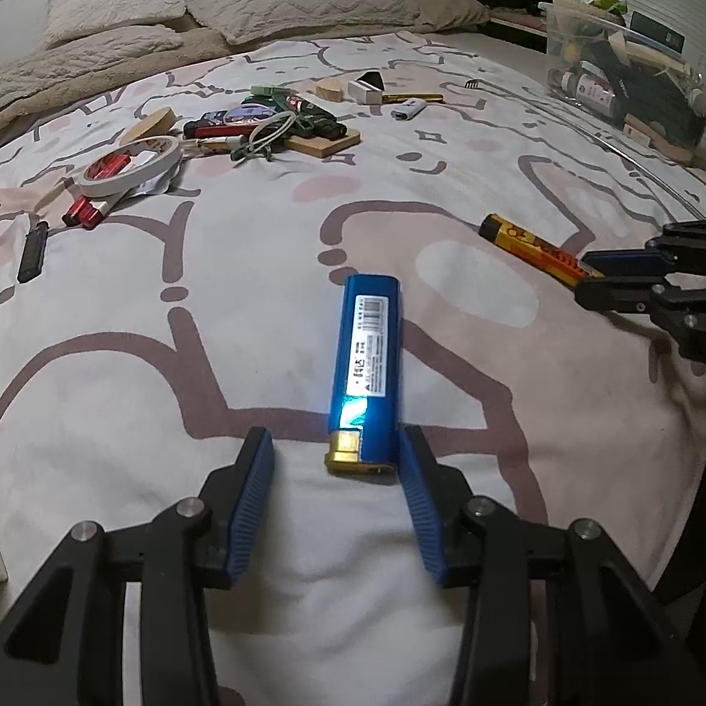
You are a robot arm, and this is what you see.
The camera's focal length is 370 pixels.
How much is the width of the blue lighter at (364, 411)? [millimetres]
Around 22 millimetres across.
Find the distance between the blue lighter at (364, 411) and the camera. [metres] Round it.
0.12 metres.
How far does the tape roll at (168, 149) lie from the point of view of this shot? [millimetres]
About 247 millimetres.
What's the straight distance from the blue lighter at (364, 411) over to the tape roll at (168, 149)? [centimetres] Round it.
I get 26 centimetres.
